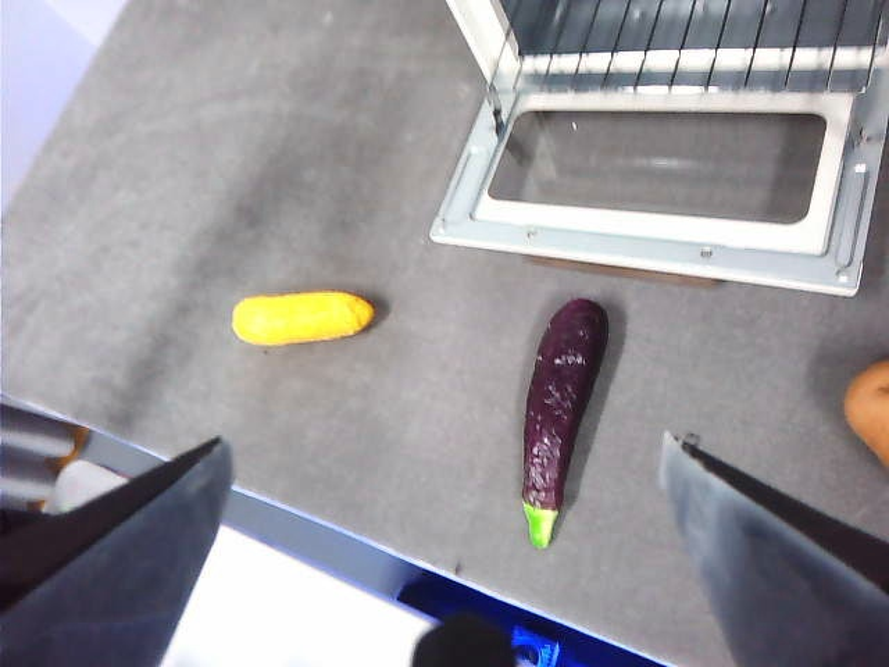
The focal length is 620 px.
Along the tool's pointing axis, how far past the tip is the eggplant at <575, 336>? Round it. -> 11in ahead.
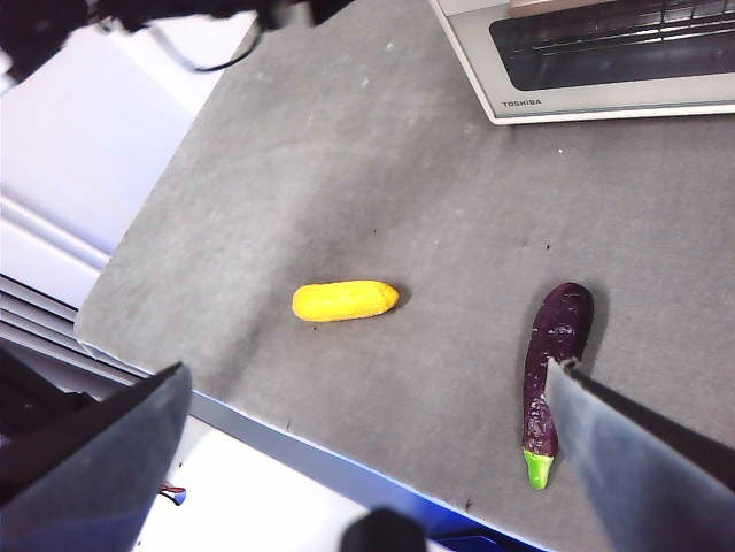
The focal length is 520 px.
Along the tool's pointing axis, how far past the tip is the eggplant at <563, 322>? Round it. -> 11in ahead.
